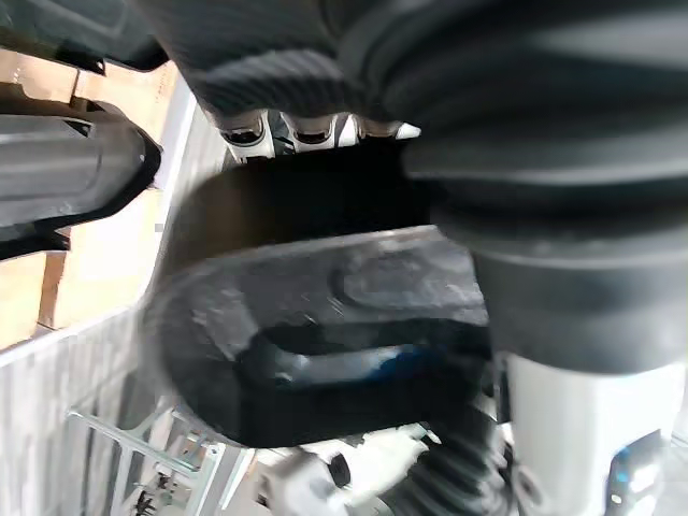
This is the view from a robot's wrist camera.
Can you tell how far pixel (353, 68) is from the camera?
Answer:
2.9 inches
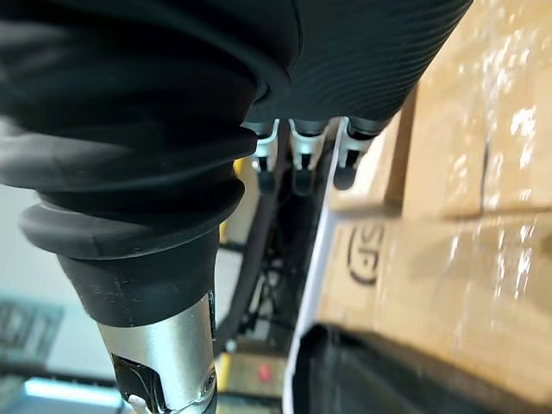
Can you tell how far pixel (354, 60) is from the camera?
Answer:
2.9 inches
